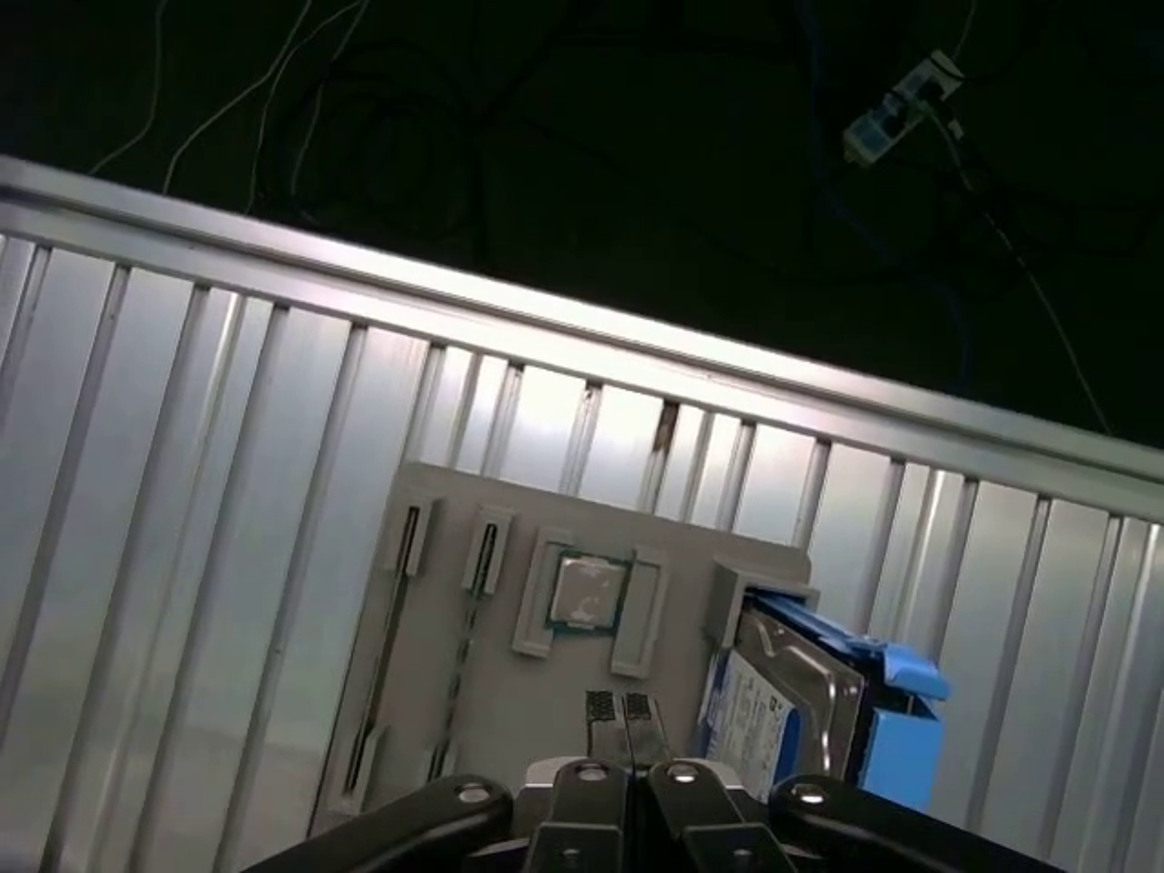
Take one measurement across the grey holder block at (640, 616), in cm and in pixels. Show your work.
Real size: about 6.0 cm
Edge pixels: (628, 675), (654, 550)
Apparent size = sqrt((654 - 628)^2 + (675 - 550)^2) = 128 px
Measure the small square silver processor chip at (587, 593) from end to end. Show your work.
Real size: about 3.4 cm
Edge pixels: (581, 627), (594, 558)
Apparent size = sqrt((594 - 581)^2 + (627 - 558)^2) = 70 px
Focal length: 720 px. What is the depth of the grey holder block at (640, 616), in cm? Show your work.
Distance from the camera = focal length * real size / apparent size = 720 * 6.0 / 128 = 33.8 cm
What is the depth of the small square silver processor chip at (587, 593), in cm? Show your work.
Distance from the camera = focal length * real size / apparent size = 720 * 3.4 / 70 = 35.0 cm
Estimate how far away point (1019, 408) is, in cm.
122.6
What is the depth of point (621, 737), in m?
0.14
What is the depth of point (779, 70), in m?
1.21
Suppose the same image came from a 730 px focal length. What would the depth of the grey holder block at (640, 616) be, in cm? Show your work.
Distance from the camera = focal length * real size / apparent size = 730 * 6.0 / 128 = 34.2 cm
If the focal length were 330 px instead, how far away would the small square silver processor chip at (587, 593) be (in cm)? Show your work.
Distance from the camera = focal length * real size / apparent size = 330 * 3.4 / 70 = 16.0 cm
